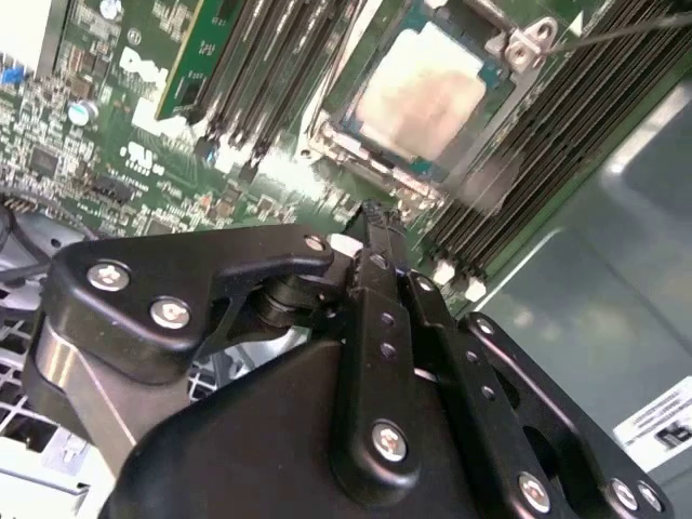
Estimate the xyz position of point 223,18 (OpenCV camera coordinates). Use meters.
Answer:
(-0.043, -0.086, 0.152)

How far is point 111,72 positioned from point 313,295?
0.460 ft

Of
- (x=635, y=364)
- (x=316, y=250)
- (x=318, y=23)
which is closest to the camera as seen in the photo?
(x=316, y=250)

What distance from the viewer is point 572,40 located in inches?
6.72

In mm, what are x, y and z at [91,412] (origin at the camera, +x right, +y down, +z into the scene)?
(-39, 24, 66)

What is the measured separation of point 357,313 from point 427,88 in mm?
119

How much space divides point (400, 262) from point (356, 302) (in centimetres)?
4.4

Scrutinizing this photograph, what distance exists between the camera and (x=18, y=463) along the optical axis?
188mm

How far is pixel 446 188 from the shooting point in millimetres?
201

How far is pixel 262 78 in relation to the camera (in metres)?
0.17

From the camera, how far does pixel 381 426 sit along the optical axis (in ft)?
0.21

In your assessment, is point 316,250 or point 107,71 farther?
point 107,71

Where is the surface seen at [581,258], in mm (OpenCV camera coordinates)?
(104, 1, 187)

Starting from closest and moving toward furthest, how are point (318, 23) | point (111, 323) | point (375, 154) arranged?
point (111, 323) < point (318, 23) < point (375, 154)

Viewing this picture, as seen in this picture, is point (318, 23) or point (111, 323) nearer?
point (111, 323)

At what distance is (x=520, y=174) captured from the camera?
0.653 ft

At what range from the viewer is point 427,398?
0.09 metres

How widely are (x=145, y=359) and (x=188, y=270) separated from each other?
0.02 meters

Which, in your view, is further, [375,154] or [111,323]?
[375,154]

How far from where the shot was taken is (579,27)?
0.17 metres

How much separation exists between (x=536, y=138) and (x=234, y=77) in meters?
0.13

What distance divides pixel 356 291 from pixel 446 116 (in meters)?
0.11

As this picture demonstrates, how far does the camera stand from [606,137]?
0.19 metres
